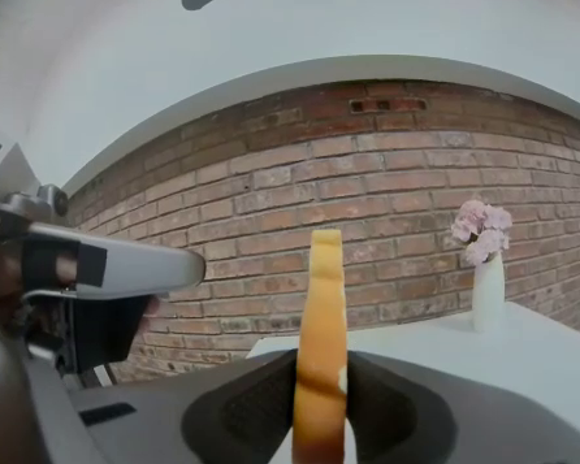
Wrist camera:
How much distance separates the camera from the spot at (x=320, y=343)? approx. 8.8 centimetres
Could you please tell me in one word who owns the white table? Unknown
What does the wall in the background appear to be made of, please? It appears to be brick.
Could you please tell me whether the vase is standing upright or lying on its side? It is standing upright.
